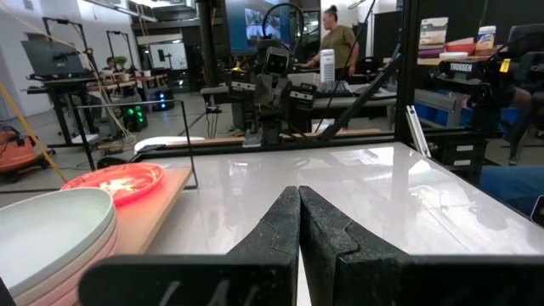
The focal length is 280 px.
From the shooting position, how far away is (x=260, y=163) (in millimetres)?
667

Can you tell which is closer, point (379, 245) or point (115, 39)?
point (379, 245)

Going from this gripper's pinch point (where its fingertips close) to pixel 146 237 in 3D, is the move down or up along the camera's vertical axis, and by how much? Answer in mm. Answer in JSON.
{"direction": "down", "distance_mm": 81}

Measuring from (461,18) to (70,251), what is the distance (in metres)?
2.90

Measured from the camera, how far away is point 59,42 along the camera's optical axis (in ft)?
11.24

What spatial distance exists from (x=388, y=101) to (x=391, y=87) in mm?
129

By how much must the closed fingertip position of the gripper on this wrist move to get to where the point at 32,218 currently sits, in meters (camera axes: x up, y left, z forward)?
(-0.048, 0.272, 0.186)

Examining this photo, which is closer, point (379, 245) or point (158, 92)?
point (379, 245)

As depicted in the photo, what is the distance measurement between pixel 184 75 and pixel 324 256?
482.1 cm

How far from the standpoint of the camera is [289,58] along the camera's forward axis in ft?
1.88

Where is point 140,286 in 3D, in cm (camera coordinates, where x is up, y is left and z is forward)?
(-1.7, 1.8, 3.6)

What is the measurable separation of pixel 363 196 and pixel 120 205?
1.280ft

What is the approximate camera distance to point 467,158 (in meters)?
0.77

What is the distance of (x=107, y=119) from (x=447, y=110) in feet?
14.45

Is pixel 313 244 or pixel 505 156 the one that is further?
pixel 505 156

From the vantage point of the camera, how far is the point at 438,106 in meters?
2.28

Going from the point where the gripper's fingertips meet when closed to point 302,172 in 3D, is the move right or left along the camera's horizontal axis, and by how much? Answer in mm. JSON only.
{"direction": "right", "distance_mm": 50}

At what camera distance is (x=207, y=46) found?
3.438ft

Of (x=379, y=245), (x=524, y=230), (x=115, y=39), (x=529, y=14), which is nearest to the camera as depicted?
(x=379, y=245)

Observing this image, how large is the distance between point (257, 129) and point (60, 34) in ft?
14.60

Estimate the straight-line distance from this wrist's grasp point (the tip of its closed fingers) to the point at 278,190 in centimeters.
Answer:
41.7

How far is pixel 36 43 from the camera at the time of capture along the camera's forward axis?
3316 mm

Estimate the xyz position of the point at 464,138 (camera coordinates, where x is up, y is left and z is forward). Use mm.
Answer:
(49, -523, 750)

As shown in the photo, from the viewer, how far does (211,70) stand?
107.7 centimetres

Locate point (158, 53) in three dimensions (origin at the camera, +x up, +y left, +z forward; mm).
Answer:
(1616, 1833, 4343)

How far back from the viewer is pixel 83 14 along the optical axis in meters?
3.99

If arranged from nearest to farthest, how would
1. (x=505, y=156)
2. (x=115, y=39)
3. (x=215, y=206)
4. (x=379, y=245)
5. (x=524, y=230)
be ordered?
(x=379, y=245) < (x=524, y=230) < (x=215, y=206) < (x=505, y=156) < (x=115, y=39)
